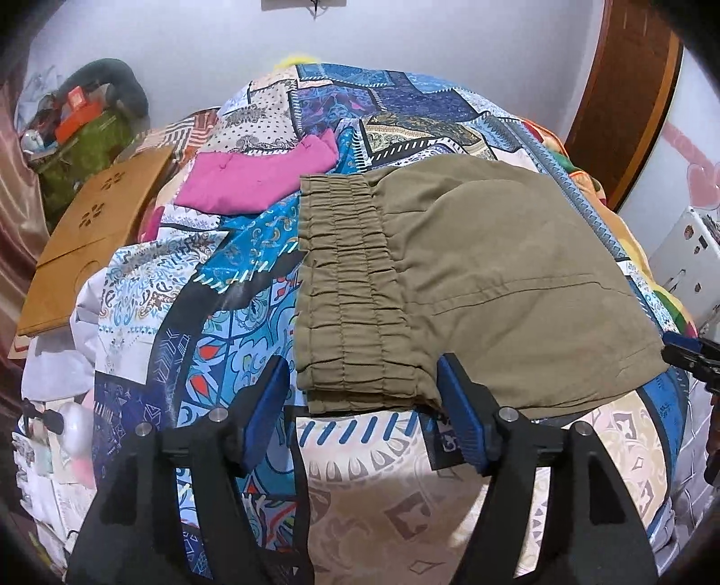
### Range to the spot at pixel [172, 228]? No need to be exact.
28 centimeters

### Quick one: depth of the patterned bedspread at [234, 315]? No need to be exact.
23 centimeters

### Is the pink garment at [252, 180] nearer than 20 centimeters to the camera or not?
nope

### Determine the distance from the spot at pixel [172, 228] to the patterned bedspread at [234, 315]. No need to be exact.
16 centimeters

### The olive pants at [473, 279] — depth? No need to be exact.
13 centimeters

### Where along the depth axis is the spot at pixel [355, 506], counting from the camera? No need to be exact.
9 centimeters

